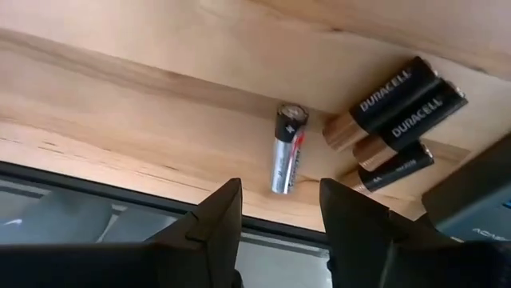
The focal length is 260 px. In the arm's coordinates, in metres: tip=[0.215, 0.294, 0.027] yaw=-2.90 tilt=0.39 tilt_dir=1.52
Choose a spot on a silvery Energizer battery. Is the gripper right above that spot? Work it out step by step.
Silvery Energizer battery: at (291, 114)
Going straight down, the gripper lands at: (289, 153)
Gap right in the image ≈ -0.001 m
Gap up in the image ≈ 0.019 m
Image right, in the arm's axes = (cos(yaw), sin(yaw)) = (cos(-2.90), sin(-2.90)) = (-0.971, -0.239)
Image up, in the arm's axes = (-sin(yaw), cos(yaw)) = (0.239, -0.971)
Move = gap right × image right + gap up × image up = -0.001 × (-0.971, -0.239) + 0.019 × (0.239, -0.971) = (0.006, -0.018) m
New position = tip + move = (0.215, 0.294) + (0.006, -0.018) = (0.221, 0.276) m
Distance to move = √(0.006² + (-0.018)²) = 0.019 m
Lined up (within 0.02 m)? 0.019 < 0.02, so yes
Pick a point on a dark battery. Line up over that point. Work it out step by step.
Dark battery: at (412, 159)
Going straight down, the gripper lands at: (289, 153)
Gap right in the image ≈ 0.057 m
Gap up in the image ≈ 0.002 m
Image right, in the arm's axes = (cos(yaw), sin(yaw)) = (cos(-2.90), sin(-2.90)) = (-0.971, -0.239)
Image up, in the arm's axes = (-sin(yaw), cos(yaw)) = (0.239, -0.971)
Move = gap right × image right + gap up × image up = 0.057 × (-0.971, -0.239) + 0.002 × (0.239, -0.971) = (-0.055, -0.016) m
New position = tip + move = (0.215, 0.294) + (-0.055, -0.016) = (0.160, 0.278) m
Distance to move = √((-0.055)² + (-0.016)²) = 0.057 m
Lined up before the move (within 0.02 m)? 0.057 ≥ 0.02, so no
